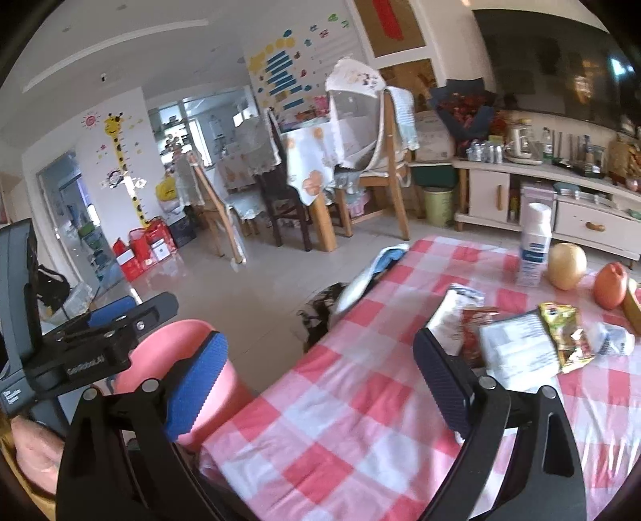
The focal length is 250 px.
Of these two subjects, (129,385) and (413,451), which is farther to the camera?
(129,385)

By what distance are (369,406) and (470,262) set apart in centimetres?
33.0

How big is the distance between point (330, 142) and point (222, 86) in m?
3.731

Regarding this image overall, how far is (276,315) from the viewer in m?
1.193

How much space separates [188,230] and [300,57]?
7.878 ft

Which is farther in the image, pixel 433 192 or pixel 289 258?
pixel 289 258

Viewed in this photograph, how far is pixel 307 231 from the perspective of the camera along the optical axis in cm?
159.5

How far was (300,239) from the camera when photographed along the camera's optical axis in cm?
184.1

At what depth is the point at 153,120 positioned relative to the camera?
9.262 ft

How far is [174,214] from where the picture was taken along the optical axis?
2.735 meters

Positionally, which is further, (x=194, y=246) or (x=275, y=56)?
(x=194, y=246)

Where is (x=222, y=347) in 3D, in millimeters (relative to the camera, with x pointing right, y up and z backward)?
(-48, -39, -107)

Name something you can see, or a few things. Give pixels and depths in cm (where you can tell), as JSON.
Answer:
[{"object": "yellow-green snack bag", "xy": [565, 337]}, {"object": "orange fruit", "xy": [611, 285]}, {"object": "white packet", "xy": [453, 313], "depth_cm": 29.6}, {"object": "white bag", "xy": [517, 353], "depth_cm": 18.8}, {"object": "yellow fruit", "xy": [567, 261]}, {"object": "bin", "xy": [176, 349], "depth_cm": 39.5}]

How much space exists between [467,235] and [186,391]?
1.532 m

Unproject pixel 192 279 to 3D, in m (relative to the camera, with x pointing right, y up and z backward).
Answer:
(-1.075, -0.112, -1.851)

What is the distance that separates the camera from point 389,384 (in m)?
0.260

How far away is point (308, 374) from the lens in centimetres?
30.2

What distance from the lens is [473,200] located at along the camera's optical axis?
1.197m
